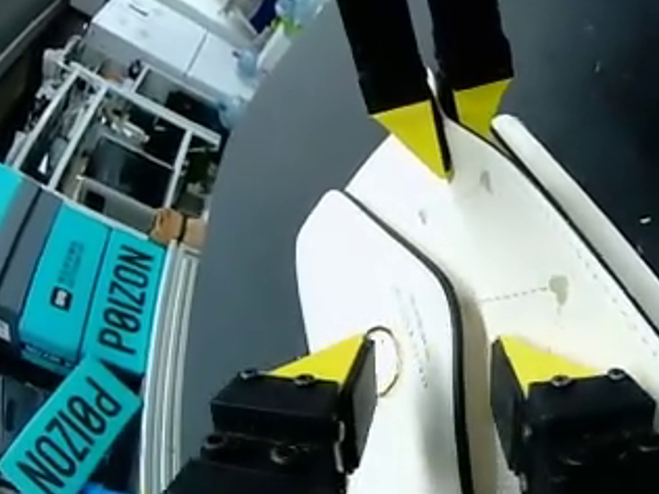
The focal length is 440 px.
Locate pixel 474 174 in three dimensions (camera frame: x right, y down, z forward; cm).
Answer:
(5.3, -2.6, 15.4)

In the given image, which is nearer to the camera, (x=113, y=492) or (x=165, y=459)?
(x=113, y=492)

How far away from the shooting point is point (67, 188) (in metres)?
2.874

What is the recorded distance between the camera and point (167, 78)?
394.1 centimetres

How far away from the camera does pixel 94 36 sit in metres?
3.687

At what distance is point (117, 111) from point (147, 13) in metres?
1.333

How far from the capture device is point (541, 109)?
17.8 cm

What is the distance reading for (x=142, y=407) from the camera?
829 mm

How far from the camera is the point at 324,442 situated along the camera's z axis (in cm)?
7.9

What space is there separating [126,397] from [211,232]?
1.507 ft

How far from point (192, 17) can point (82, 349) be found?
4690 millimetres

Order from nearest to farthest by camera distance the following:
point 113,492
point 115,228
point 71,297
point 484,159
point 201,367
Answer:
point 484,159
point 201,367
point 113,492
point 71,297
point 115,228

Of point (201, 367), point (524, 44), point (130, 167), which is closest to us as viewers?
point (524, 44)

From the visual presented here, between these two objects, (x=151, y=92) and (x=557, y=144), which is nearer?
(x=557, y=144)

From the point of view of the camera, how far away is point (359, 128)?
331 mm

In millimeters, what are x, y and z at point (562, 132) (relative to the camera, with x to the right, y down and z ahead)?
(98, -48, 165)

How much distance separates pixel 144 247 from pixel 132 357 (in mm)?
296

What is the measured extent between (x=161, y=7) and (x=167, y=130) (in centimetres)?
175.9

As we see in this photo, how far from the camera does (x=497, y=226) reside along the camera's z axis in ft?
0.446

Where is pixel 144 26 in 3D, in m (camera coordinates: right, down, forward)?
(-2.090, -2.190, 3.987)

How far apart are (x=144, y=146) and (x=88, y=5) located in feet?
8.872

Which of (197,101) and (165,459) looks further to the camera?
(197,101)

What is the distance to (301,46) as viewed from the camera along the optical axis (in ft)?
1.942
